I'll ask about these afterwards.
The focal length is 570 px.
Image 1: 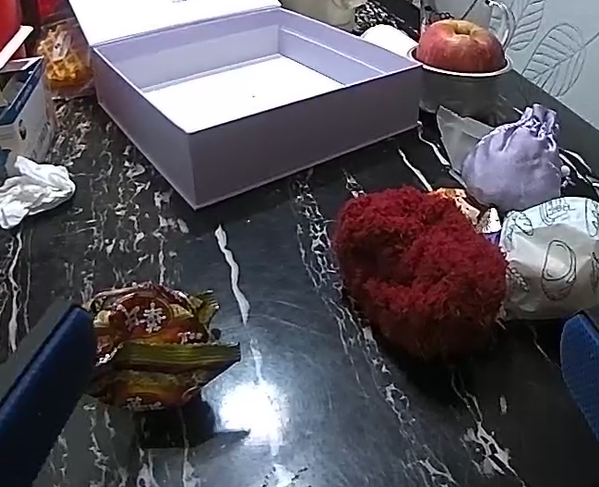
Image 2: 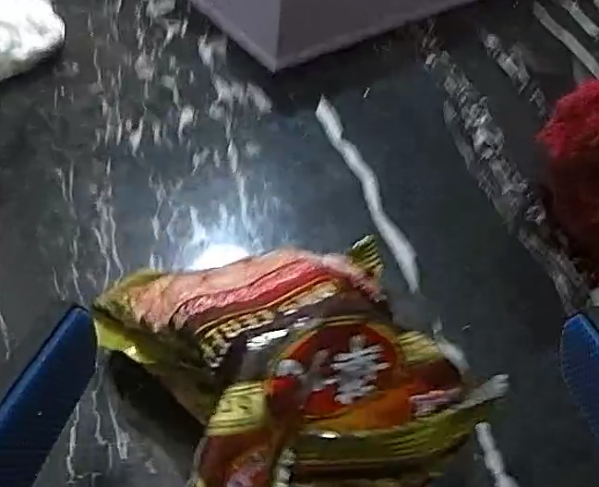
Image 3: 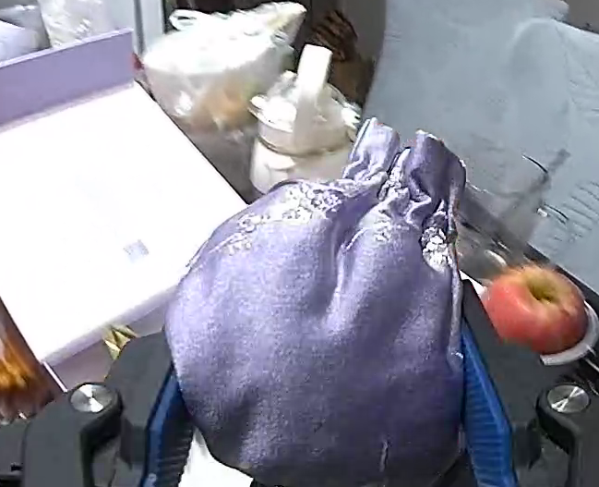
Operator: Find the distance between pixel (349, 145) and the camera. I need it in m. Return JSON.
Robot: {"value_m": 0.496}
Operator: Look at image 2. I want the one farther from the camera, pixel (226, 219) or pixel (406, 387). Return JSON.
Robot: {"value": "pixel (226, 219)"}
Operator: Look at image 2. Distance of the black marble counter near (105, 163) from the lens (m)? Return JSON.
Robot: {"value_m": 0.190}
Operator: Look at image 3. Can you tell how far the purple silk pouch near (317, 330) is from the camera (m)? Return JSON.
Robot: {"value_m": 0.091}
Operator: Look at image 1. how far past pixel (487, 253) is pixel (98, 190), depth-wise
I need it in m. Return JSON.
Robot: {"value_m": 0.150}
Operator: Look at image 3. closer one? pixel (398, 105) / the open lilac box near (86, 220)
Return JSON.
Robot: {"value": "open lilac box near (86, 220)"}
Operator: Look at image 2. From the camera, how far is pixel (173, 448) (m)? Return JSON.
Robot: {"value_m": 0.136}
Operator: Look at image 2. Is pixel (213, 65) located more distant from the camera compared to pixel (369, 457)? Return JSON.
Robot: {"value": true}
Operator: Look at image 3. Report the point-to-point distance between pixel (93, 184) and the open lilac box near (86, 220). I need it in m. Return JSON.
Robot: {"value_m": 0.038}
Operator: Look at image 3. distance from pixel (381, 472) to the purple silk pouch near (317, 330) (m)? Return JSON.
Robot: {"value_m": 0.027}
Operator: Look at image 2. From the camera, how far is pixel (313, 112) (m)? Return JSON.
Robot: {"value_m": 0.215}
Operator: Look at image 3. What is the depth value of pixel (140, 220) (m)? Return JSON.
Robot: {"value_m": 0.450}
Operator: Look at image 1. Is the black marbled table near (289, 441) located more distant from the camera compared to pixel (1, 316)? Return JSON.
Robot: {"value": false}
